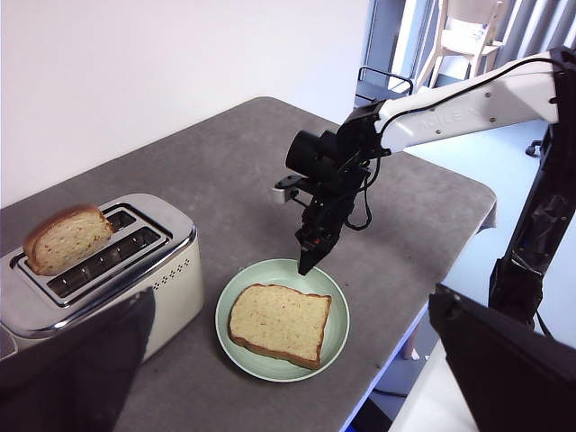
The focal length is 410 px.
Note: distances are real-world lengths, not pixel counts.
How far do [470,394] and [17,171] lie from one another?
955 mm

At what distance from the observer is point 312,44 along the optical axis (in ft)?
4.636

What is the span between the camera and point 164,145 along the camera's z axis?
1048mm

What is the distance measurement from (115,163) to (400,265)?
0.693m

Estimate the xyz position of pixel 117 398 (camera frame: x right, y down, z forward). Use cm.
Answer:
(-4.6, 4.7, 10.7)

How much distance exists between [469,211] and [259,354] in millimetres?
589

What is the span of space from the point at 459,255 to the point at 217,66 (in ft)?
2.571

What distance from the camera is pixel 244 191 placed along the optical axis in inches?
36.58

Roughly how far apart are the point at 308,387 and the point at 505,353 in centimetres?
54.2

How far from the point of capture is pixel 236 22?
1.095 meters

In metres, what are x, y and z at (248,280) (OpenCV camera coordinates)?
(-0.080, 0.111, 0.707)

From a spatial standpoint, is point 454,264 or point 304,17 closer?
point 454,264

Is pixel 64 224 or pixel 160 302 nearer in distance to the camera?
pixel 64 224

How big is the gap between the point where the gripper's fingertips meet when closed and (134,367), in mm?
51

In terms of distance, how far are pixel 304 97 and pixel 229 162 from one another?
0.634 m

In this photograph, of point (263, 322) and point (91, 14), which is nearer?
point (263, 322)

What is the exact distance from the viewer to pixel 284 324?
642 millimetres

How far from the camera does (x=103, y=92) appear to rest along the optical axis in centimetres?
89.3

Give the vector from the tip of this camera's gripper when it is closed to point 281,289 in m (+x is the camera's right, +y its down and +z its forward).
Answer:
(-0.023, 0.098, 0.565)

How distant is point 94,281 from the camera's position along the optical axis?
48.4cm

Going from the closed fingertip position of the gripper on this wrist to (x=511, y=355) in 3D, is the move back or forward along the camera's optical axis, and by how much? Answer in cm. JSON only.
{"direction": "back", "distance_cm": 4.0}

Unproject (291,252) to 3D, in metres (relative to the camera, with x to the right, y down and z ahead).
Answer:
(-0.007, 0.070, 0.795)

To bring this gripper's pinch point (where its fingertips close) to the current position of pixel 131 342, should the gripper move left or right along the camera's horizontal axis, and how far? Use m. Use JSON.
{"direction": "left", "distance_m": 0.045}

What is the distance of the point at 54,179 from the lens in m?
0.902

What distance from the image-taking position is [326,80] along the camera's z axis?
5.223ft

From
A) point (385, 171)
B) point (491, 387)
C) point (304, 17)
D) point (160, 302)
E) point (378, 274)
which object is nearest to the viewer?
point (491, 387)

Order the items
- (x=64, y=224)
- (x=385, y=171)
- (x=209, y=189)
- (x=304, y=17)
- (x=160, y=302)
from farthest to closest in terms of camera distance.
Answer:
(x=304, y=17) > (x=385, y=171) > (x=209, y=189) > (x=160, y=302) > (x=64, y=224)
